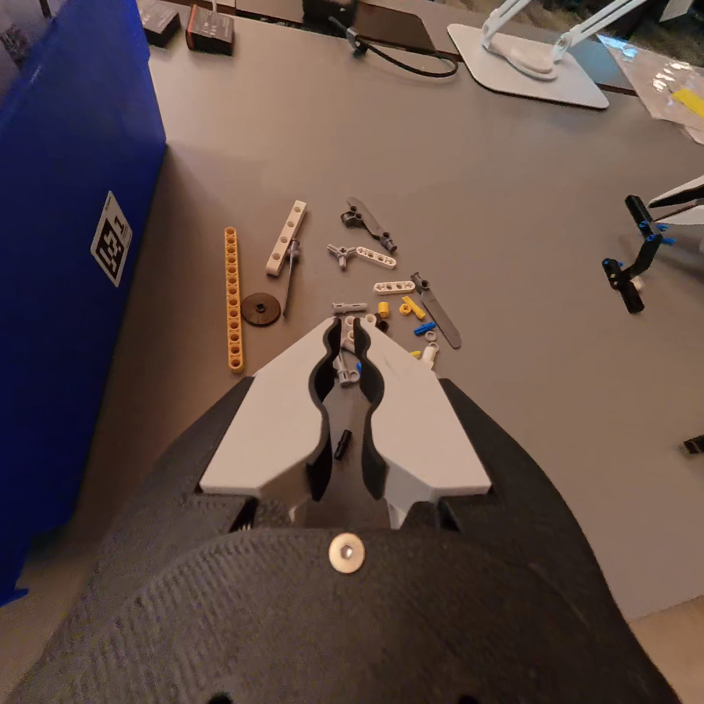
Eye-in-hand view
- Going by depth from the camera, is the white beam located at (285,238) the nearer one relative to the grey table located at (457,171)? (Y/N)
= Y
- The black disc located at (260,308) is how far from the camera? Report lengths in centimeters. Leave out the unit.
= 19
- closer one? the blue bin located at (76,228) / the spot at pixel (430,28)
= blue bin located at (76,228)
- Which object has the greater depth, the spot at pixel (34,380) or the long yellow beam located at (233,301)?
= long yellow beam located at (233,301)
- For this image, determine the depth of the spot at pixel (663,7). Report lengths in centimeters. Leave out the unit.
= 317
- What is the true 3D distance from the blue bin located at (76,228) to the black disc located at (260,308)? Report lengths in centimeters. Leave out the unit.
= 9
